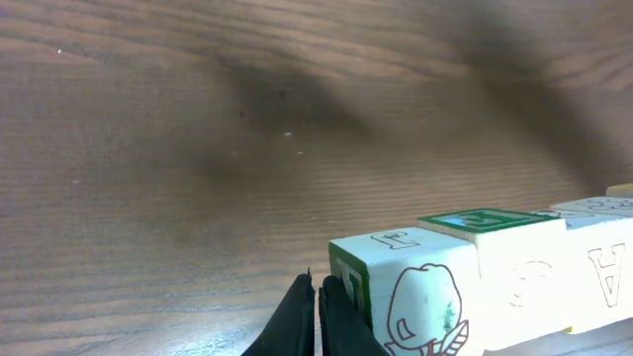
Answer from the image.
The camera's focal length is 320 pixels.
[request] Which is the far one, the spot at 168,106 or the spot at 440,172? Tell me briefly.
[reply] That's the spot at 440,172.
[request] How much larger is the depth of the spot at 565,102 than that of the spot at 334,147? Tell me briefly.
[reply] 97 mm more distance.
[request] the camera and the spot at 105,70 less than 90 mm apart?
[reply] No
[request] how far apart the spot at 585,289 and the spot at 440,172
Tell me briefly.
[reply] approx 200 mm
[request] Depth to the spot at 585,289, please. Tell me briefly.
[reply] That's 91 mm.
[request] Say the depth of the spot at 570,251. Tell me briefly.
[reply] I'd estimate 89 mm.
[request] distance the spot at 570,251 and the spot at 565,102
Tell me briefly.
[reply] Roughly 353 mm in a straight line.
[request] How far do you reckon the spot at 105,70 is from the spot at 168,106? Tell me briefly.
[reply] Approximately 47 mm.
